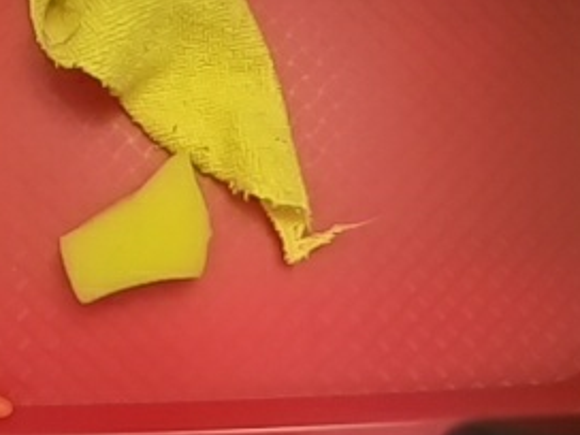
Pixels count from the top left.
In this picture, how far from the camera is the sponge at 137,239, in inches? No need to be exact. 10 inches
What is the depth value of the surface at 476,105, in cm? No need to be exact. 29 centimetres
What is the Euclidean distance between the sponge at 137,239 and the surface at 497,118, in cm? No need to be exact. 15 centimetres
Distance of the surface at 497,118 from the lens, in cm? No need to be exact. 29 centimetres
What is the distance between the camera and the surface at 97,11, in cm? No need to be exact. 24 centimetres
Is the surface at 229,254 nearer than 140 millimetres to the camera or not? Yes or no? no
